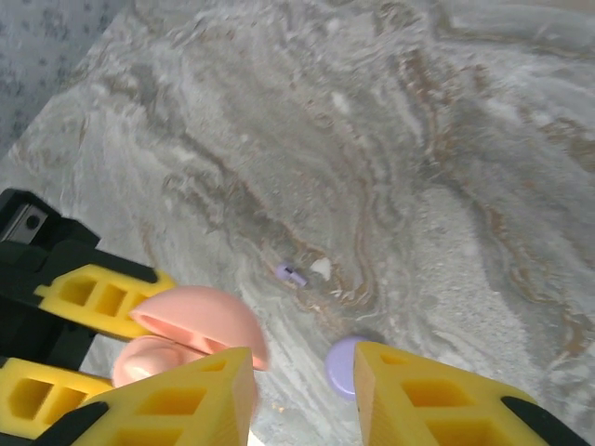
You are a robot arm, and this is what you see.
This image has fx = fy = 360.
<question>which object is farther from the fingertips, the open lid at (200, 321) or the lavender earbud at (290, 275)? just the name please.</question>
<answer>lavender earbud</answer>
<question>If the disc at (341, 365) stays put, must the gripper move to the right to align with it? (Y/N)</question>
<answer>Y.</answer>
<question>If you start at the disc at (341, 365) and move toward the lavender earbud at (290, 275) in the picture, do you go down or up?</question>
<answer>up</answer>
<question>Will the fingertips stop short of the disc at (341, 365) if the gripper is pushed forward 13 in? (Y/N)</question>
<answer>N.</answer>
